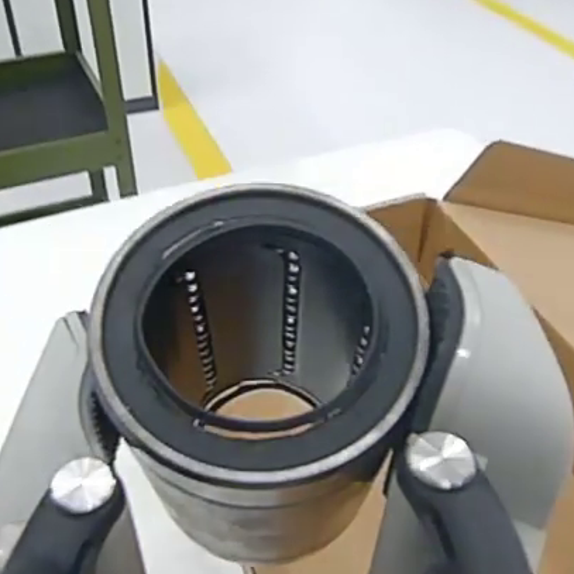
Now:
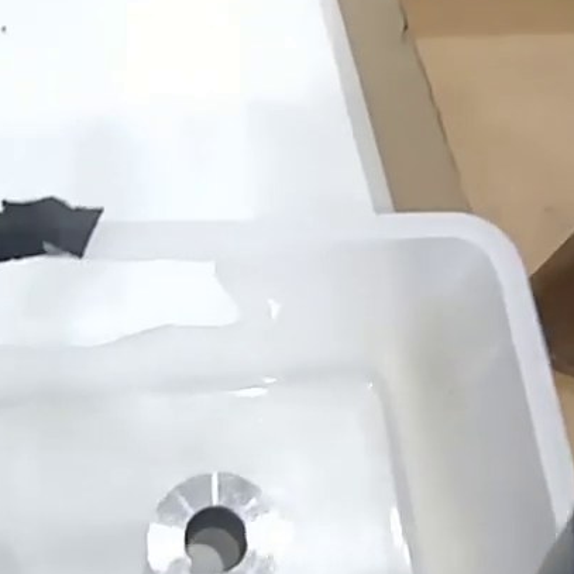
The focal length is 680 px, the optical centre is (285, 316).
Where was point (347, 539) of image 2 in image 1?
out of view
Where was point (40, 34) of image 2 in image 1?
out of view
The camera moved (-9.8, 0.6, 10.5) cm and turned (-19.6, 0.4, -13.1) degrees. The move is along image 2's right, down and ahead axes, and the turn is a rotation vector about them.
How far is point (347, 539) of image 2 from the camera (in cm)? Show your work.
In image 1: out of view, so can't triangulate
Depth ~ 24.3 cm
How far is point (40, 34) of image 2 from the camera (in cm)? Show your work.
In image 1: out of view, so can't triangulate
Depth ~ 33.0 cm
